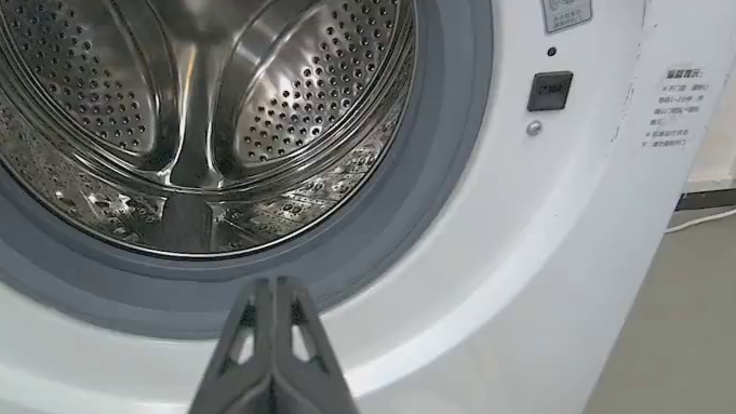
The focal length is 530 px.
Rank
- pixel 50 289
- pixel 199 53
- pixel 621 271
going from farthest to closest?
pixel 199 53 → pixel 621 271 → pixel 50 289

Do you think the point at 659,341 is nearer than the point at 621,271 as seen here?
No

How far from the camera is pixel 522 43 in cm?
30.8

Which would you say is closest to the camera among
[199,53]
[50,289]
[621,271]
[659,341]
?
[50,289]

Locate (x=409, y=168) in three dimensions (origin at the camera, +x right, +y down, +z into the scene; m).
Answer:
(0.023, -0.024, 0.349)

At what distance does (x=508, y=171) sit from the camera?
349mm

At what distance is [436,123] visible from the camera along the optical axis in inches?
12.73

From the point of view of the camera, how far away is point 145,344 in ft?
1.173

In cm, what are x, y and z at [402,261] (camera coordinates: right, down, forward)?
(2.1, 3.8, 37.2)

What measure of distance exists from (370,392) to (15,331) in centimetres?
26.2

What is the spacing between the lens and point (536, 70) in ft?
1.043

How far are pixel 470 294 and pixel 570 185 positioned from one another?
9.9 cm

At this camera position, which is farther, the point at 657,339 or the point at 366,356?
the point at 657,339

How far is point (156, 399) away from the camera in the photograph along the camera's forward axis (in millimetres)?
383

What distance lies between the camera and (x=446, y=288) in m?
0.388

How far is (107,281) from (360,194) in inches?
7.65

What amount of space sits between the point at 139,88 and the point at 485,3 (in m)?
0.440

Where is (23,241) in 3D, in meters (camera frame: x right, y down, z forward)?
(-0.226, 0.021, 0.315)

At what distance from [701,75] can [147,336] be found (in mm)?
375

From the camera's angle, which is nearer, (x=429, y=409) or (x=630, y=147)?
(x=630, y=147)

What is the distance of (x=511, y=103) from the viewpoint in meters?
0.325

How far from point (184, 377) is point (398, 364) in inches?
6.46

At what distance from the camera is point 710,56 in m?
0.315
